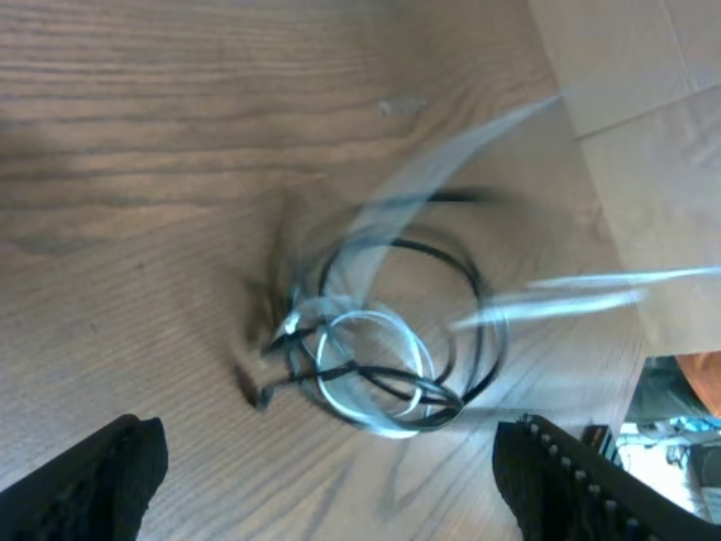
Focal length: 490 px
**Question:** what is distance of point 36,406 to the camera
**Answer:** It's 0.194 meters away.

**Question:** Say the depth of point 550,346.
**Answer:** About 0.581 meters from the camera.

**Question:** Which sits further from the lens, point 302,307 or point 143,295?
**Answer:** Point 302,307 is more distant.

